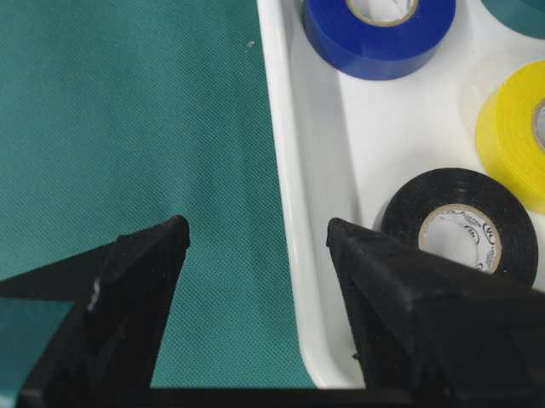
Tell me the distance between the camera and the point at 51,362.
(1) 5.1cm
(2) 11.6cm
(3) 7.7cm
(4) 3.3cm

(3) 7.7cm

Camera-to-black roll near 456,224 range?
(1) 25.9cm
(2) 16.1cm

(1) 25.9cm

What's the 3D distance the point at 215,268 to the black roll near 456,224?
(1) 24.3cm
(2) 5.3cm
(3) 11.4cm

(3) 11.4cm

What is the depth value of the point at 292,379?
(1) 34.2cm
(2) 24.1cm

(2) 24.1cm

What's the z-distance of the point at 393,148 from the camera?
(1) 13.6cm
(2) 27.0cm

(2) 27.0cm

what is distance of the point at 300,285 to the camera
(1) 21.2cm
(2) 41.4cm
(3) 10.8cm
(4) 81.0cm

(1) 21.2cm

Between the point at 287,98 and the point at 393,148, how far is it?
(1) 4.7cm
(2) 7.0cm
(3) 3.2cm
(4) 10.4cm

(2) 7.0cm

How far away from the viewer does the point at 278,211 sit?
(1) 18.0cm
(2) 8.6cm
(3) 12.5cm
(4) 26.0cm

(4) 26.0cm

